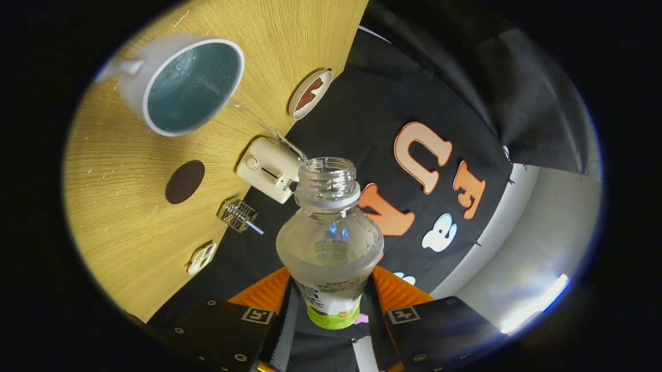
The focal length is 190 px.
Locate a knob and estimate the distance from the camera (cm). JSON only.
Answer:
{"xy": [253, 162], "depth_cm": 40.9}

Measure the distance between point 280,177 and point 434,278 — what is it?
1103mm

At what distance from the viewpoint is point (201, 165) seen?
0.941 ft

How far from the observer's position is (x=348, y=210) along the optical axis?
8.9 cm

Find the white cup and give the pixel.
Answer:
(183, 85)

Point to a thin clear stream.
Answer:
[260, 124]

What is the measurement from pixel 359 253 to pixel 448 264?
118.3cm

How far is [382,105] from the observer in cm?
76.6

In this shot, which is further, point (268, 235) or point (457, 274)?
point (457, 274)

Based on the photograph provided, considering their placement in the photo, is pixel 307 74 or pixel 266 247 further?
pixel 266 247

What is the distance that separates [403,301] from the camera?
7.9 centimetres

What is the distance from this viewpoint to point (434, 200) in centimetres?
82.7

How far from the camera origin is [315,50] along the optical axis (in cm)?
33.7

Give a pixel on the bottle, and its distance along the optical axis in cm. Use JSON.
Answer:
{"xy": [330, 241], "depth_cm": 8.8}

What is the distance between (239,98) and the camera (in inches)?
10.20

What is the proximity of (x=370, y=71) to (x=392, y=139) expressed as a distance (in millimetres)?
430

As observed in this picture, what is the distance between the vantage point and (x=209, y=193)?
0.38m

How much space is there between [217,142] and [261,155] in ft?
0.42

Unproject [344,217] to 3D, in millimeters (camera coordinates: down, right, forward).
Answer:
(18, 7, 90)

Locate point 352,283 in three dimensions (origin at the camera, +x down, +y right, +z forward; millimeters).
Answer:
(64, 12, 92)

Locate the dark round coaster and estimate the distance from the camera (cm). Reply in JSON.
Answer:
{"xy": [185, 181], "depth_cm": 25.8}

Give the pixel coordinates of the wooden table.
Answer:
[117, 202]
